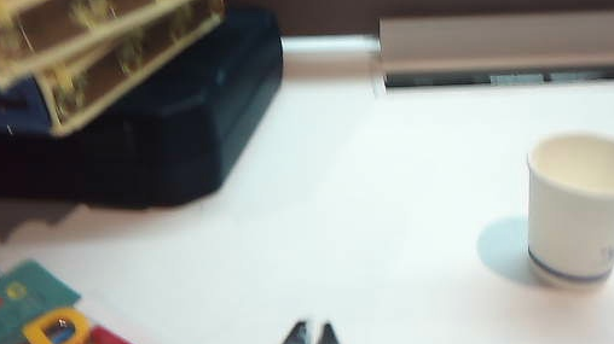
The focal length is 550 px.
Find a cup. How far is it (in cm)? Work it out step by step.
Pixel: (590, 179)
Edge pixels: (591, 134), (591, 286)
Size in the image = 286 - 134 = 152 px
Physical size ≈ 9.6 cm
Depth = focal length * physical size / size in the image = 550 * 9.6 / 152 = 34.7 cm
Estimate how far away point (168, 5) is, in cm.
45.1
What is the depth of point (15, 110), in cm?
35.7
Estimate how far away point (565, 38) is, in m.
0.702
